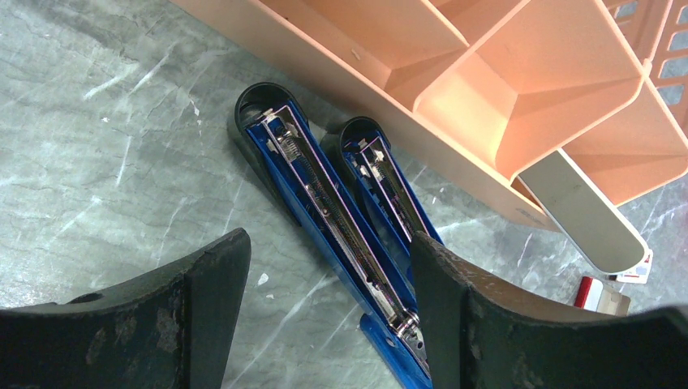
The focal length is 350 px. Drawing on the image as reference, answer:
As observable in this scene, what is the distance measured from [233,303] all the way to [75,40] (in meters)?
0.112

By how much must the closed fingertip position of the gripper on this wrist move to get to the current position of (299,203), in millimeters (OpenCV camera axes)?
(-13, -15, 2)

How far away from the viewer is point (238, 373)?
6.75 inches

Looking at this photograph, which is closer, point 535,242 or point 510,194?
point 510,194

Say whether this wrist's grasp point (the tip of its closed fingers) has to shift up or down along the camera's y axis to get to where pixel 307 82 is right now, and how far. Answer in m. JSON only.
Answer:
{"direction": "up", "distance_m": 0.071}

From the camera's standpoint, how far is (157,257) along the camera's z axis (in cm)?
14.8

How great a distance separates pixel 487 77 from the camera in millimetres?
197

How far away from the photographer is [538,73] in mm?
184

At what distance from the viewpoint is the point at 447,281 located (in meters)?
0.096

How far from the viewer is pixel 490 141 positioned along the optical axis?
203 mm

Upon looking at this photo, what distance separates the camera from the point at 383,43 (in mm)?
161

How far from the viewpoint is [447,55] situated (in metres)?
0.146

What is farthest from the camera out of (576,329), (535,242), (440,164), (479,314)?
(535,242)

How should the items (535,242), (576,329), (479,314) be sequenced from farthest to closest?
1. (535,242)
2. (479,314)
3. (576,329)

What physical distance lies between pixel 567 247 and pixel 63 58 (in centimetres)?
36.8

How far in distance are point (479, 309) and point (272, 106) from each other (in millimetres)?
112

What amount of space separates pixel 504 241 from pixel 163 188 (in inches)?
9.18

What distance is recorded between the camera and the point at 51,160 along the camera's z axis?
0.127 m

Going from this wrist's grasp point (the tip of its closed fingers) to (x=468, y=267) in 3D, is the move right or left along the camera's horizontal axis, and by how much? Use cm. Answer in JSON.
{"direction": "right", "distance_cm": 4.4}

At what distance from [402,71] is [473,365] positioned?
13.4cm

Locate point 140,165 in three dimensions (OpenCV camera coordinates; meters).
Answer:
(-0.082, -0.013, 0.141)

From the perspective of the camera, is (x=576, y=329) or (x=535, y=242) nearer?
(x=576, y=329)

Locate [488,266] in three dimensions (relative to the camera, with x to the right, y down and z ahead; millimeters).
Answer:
(108, 52, 258)

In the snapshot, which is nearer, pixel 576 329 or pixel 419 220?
pixel 576 329

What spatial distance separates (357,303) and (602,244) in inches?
5.61

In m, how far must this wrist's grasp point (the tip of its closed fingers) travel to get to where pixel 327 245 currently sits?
0.012

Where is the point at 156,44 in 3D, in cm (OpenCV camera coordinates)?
(-7.5, -6.1, 13.9)
